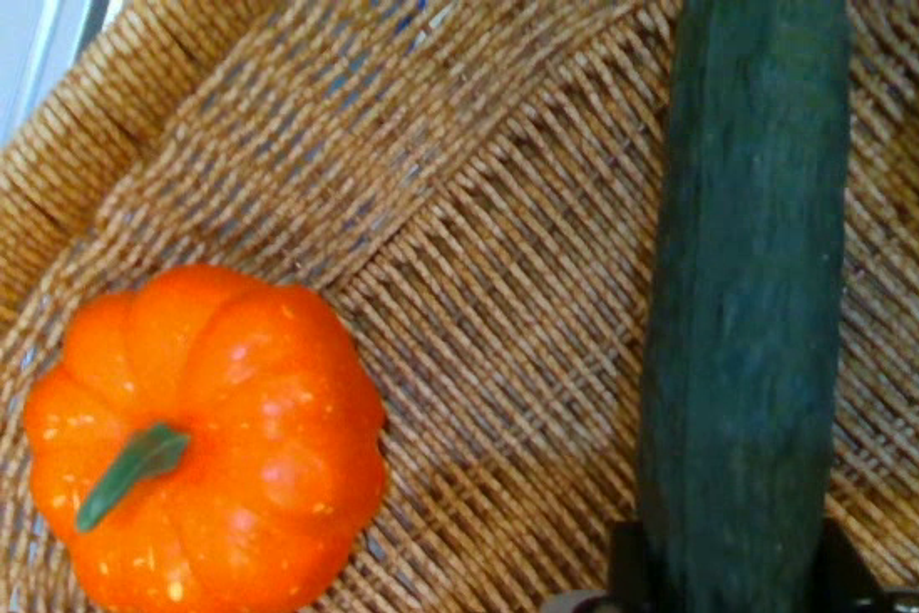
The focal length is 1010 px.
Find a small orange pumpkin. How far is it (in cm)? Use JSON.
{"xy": [201, 444], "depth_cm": 21.4}
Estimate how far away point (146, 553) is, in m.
0.212
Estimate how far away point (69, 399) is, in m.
0.219
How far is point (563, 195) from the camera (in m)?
0.252
